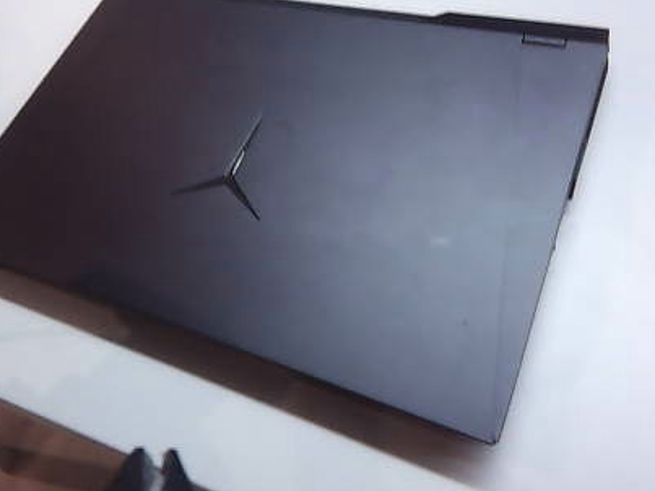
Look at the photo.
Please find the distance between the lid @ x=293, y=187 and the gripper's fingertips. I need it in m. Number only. 0.337
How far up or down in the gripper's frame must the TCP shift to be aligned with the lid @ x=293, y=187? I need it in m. down by 0.152
